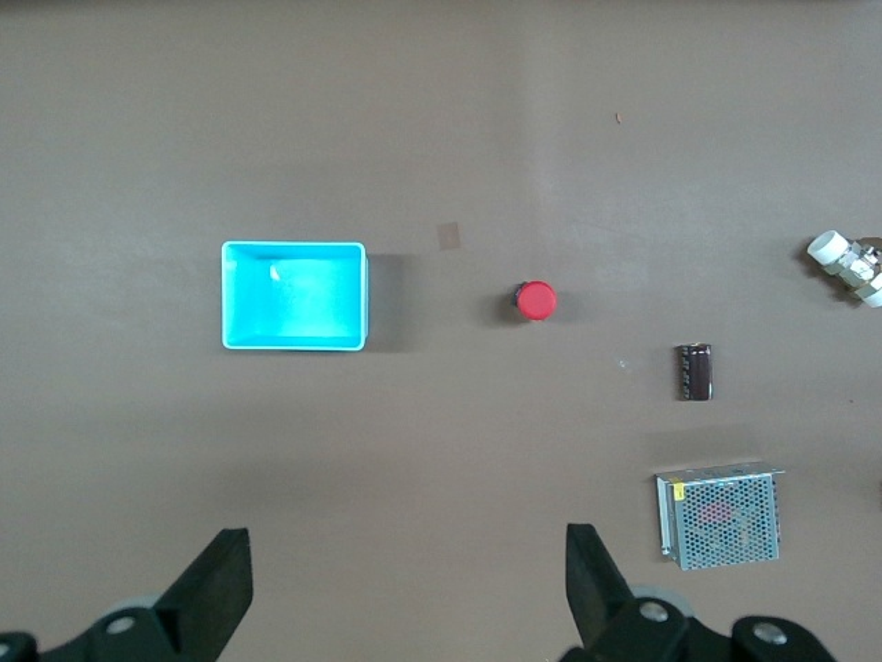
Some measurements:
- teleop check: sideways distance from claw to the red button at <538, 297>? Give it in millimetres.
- 101 millimetres right.
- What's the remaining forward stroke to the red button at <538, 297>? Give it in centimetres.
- 37.0 centimetres.
